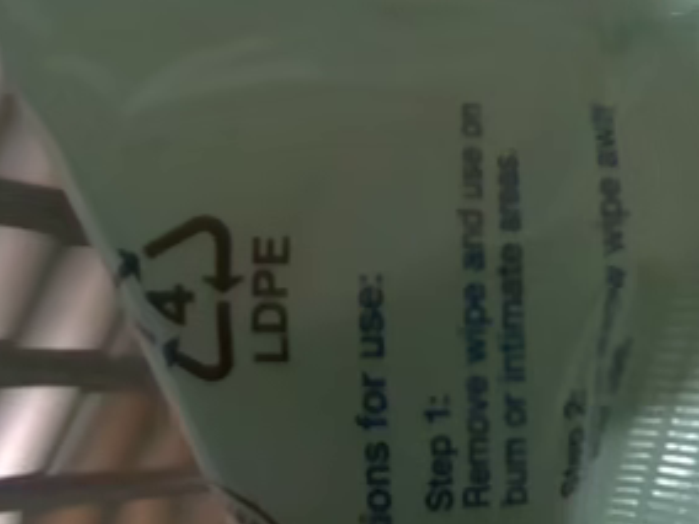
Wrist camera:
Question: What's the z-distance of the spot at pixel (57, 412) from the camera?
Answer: Approximately 204 mm.

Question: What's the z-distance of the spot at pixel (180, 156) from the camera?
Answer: Approximately 70 mm.

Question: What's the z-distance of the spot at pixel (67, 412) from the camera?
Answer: Approximately 206 mm.

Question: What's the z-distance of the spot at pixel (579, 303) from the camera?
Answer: Approximately 66 mm.

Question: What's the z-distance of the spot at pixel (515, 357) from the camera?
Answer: Approximately 66 mm.

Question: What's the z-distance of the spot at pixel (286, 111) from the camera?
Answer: Approximately 70 mm.

